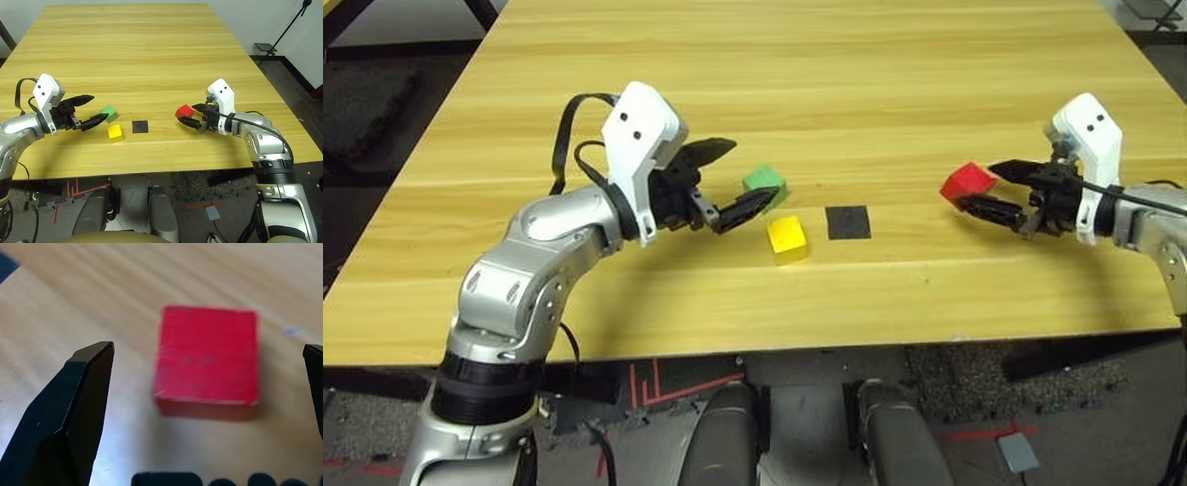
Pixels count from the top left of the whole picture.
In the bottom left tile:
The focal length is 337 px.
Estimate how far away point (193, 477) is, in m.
0.06
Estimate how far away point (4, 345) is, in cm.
17.1
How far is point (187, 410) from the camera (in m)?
0.14
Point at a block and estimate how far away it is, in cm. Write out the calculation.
Pixel: (209, 360)
Edges: (158, 352), (257, 359)
Size in the image = √((257 − 158)² + (359 − 352)²) = 99 px
True size ≈ 3.8 cm
Depth = focal length × true size ÷ size in the image = 337 × 3.8 ÷ 99 = 12.9 cm
